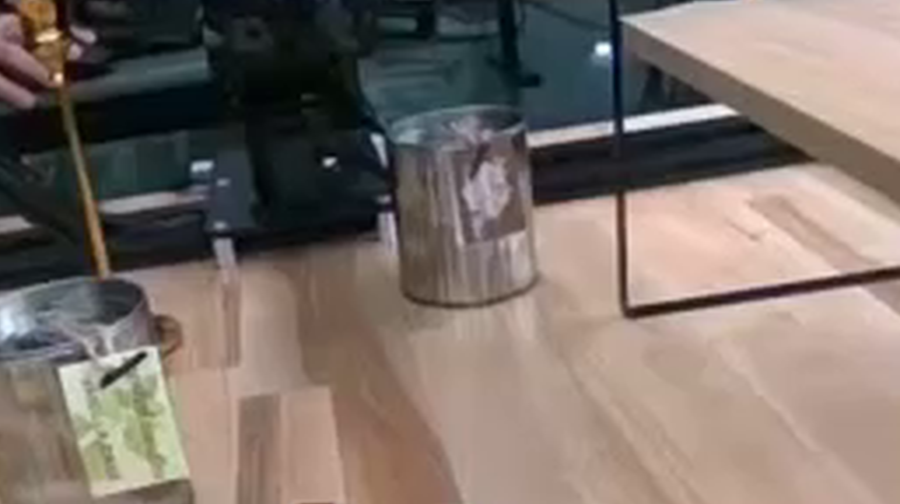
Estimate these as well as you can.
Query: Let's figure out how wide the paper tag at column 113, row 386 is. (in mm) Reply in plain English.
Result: Looks like 35mm.
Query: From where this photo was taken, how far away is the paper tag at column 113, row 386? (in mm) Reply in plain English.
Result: The paper tag at column 113, row 386 sits about 404mm away.
